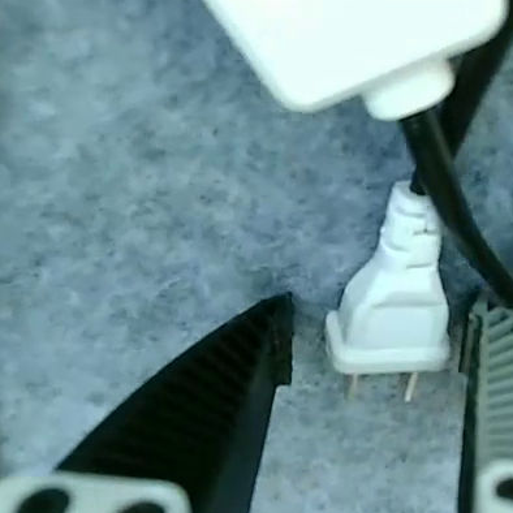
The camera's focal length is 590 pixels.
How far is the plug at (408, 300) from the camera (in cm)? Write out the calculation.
Physical size ≈ 2.0 cm
Edge pixels: (355, 273), (448, 321)
Size in pixels = √((448 − 355)² + (321 − 273)²) = 105 px
Distance from the camera = focal length × physical size / size in pixels = 590 × 2.0 / 105 = 11.2 cm
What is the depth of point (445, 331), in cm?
11.5
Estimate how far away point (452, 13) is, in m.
0.063
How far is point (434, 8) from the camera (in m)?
0.062
